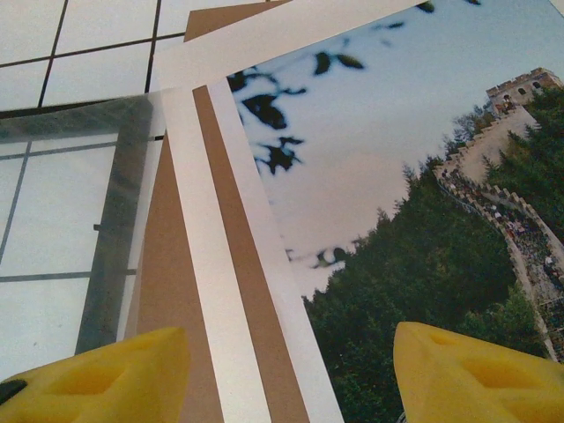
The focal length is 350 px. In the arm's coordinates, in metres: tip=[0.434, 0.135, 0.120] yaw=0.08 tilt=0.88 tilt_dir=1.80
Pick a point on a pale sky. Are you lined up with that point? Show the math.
Pale sky: at (376, 118)
Going straight down, the gripper lands at: (322, 352)
Error right in the picture ≈ 0.045 m
Error up in the picture ≈ 0.143 m
Picture right, in the arm's axes = (cos(yaw), sin(yaw)) = (cos(0.08), sin(0.08)) = (0.997, 0.080)
Picture up, in the arm's axes = (-sin(yaw), cos(yaw)) = (-0.080, 0.997)
Move = error right × picture right + error up × picture up = 0.045 × (0.997, 0.080) + 0.143 × (-0.080, 0.997) = (0.033, 0.146) m
Goal = tip + move = (0.434, 0.135) + (0.033, 0.146) = (0.467, 0.281) m
Distance to move = √(0.033² + 0.146²) = 0.150 m
Lined up (within 0.02 m)? 0.150 ≥ 0.02, so no
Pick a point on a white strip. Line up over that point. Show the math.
White strip: at (233, 359)
Going straight down, the gripper lands at: (322, 352)
Error right in the picture ≈ -0.049 m
Error up in the picture ≈ -0.003 m
Picture right, in the arm's axes = (cos(yaw), sin(yaw)) = (cos(0.08), sin(0.08)) = (0.997, 0.080)
Picture up, in the arm's axes = (-sin(yaw), cos(yaw)) = (-0.080, 0.997)
Move = error right × picture right + error up × picture up = -0.049 × (0.997, 0.080) + (-0.003) × (-0.080, 0.997) = (-0.049, -0.007) m
Goal = tip + move = (0.434, 0.135) + (-0.049, -0.007) = (0.385, 0.128) m
Distance to move = √((-0.049)² + (-0.007)²) = 0.049 m
Lined up already (within 0.02 m)? 0.049 ≥ 0.02, so no
